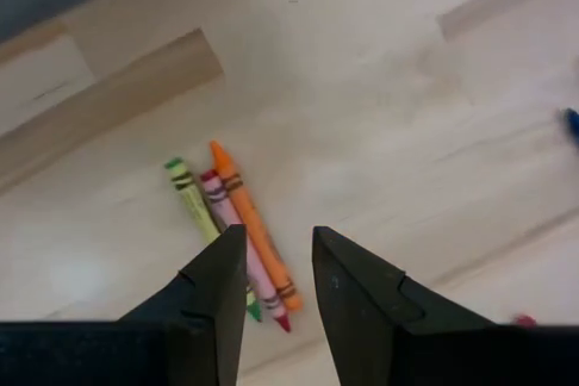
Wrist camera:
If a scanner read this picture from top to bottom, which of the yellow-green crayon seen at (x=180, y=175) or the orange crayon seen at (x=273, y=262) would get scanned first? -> the yellow-green crayon
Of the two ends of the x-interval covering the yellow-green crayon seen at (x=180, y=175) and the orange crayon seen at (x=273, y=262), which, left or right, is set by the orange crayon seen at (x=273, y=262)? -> right
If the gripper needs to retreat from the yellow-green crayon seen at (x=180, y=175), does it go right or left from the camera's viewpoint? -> right
